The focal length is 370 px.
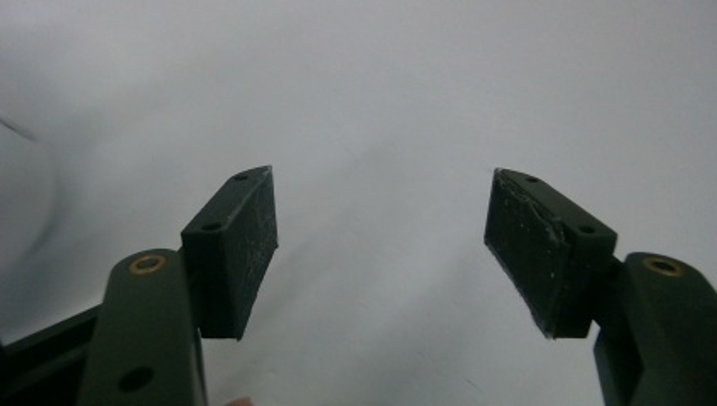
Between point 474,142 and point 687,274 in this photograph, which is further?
point 474,142

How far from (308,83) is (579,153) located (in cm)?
14.1

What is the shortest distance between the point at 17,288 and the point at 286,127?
0.114m

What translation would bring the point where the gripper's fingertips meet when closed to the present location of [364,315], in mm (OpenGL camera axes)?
(-2, -48, -35)

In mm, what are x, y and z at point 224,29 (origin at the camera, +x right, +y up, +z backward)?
(-65, 84, -177)

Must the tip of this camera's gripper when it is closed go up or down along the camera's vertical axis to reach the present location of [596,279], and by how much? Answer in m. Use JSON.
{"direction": "down", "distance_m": 0.020}

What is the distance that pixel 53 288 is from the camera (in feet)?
0.421

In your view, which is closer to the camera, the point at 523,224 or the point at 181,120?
the point at 523,224

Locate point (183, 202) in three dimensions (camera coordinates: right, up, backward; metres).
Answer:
(-0.070, 0.000, -0.146)

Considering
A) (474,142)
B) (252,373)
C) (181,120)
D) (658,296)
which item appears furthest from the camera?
(474,142)

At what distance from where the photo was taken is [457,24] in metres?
0.202

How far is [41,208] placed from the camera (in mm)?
137

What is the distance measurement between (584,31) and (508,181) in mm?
178

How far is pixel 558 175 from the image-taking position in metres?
0.181

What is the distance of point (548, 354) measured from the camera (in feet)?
0.490

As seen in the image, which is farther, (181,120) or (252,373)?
(181,120)

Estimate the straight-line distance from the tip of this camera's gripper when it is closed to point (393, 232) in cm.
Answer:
5.3

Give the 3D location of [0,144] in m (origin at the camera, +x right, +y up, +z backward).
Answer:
(-0.139, 0.023, -0.142)

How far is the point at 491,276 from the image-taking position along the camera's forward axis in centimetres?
15.7

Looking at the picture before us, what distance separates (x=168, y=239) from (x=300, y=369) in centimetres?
7.0

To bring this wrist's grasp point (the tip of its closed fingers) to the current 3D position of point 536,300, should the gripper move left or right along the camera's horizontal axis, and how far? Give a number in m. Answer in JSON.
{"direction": "right", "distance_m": 0.036}

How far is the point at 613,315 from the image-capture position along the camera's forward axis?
0.231 feet

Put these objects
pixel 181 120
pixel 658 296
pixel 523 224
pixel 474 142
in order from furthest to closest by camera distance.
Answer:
pixel 474 142 > pixel 181 120 > pixel 523 224 > pixel 658 296

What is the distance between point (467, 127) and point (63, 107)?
7.05 inches

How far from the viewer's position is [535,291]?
0.279ft

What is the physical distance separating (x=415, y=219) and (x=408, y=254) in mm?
16

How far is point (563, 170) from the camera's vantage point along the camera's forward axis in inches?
7.18
